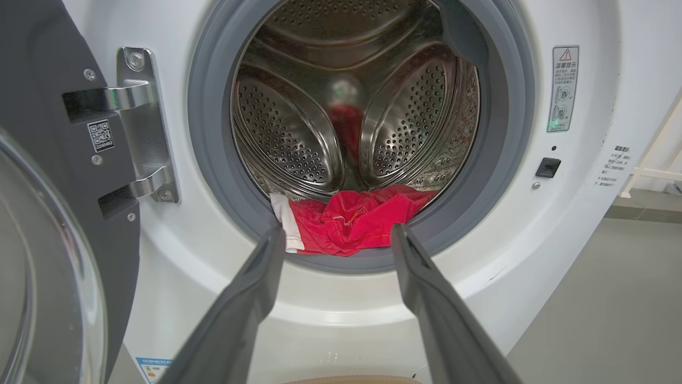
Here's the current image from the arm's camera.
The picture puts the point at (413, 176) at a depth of 635 mm.
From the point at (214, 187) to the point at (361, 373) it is 359 mm.
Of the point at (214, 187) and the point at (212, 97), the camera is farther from the point at (214, 187).
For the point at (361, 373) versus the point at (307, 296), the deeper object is the point at (361, 373).
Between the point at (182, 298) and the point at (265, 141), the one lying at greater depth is the point at (265, 141).
